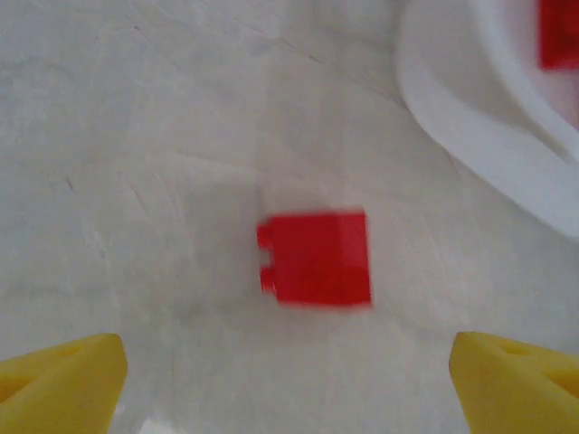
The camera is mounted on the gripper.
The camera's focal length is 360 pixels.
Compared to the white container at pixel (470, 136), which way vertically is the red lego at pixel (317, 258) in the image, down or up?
down
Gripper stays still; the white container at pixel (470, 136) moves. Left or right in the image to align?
left
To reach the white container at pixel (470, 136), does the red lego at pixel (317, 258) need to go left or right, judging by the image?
right
